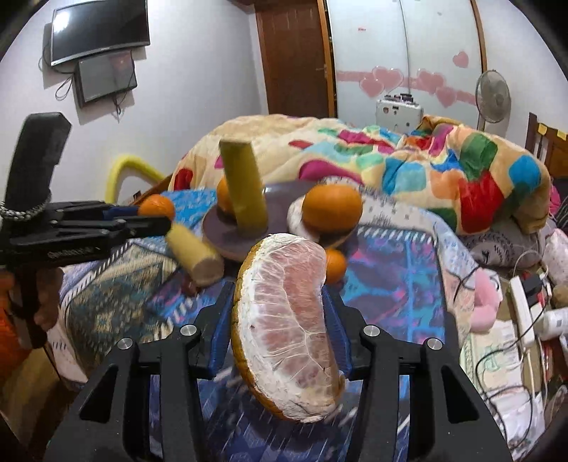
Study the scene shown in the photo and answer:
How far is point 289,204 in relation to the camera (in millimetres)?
311

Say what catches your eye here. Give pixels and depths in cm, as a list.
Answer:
- plate (227,234): 26.3 cm
- peeled pomelo wedge (288,320): 9.5 cm

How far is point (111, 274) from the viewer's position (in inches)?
9.16

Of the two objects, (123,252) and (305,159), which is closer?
(123,252)

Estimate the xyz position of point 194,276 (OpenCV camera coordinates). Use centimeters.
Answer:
(-7.8, 3.8, 19.4)

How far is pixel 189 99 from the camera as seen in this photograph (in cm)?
144.4

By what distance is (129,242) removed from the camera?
294mm

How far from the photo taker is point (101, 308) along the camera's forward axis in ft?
0.600

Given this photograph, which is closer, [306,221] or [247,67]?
[306,221]

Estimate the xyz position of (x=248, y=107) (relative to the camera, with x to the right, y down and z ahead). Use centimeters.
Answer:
(-34.5, -152.7, 228.1)

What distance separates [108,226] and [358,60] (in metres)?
2.139

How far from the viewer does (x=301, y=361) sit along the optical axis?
83 mm

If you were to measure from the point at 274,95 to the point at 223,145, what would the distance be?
2767mm

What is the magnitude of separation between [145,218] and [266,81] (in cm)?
289.4

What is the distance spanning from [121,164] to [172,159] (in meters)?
0.476

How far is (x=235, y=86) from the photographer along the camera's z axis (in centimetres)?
197.1

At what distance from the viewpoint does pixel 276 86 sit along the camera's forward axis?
2308mm

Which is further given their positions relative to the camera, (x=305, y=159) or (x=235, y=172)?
(x=305, y=159)
